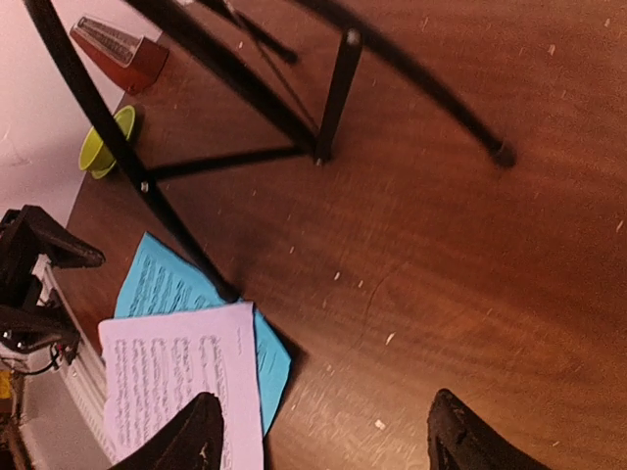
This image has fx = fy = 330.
depth of pixel x=482, y=165 (inches) ... 9
pixel x=208, y=147 distance from pixel x=215, y=420 (inches) ... 15
farther one between pixel x=103, y=211 and pixel x=358, y=133 ... pixel x=103, y=211
pixel x=213, y=333 ↔ pixel x=482, y=165 distance (inches) ... 11
pixel x=213, y=333 camera range (inches) ... 12
pixel x=208, y=147 or pixel x=215, y=420 nearer camera ... pixel x=215, y=420
range to pixel x=275, y=130 (inches) ... 14
distance from pixel x=275, y=130 to pixel x=103, y=211 (inches) ... 15
